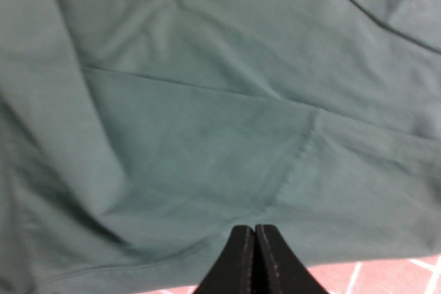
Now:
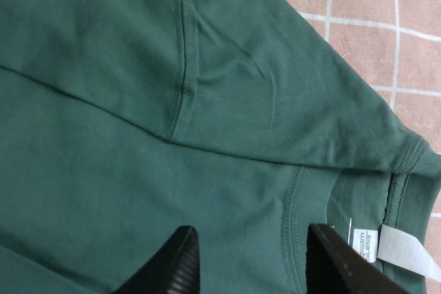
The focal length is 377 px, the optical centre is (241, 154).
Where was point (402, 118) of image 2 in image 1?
out of view
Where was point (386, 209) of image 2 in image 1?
out of view
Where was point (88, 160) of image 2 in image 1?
[322, 23]
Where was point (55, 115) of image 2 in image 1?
out of view
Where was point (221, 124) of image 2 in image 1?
[427, 22]
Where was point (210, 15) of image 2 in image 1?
out of view
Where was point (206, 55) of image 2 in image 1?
out of view
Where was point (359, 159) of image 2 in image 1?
out of view
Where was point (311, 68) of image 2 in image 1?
out of view
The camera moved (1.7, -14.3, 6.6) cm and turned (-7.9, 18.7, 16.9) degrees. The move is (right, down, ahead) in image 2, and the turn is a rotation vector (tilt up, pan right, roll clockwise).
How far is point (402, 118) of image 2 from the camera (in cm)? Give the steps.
Same point in image 1: out of view, so can't triangulate
Estimated depth ~ 25.6 cm
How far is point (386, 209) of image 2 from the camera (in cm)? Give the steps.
Same point in image 1: out of view, so can't triangulate
Estimated depth ~ 24.9 cm
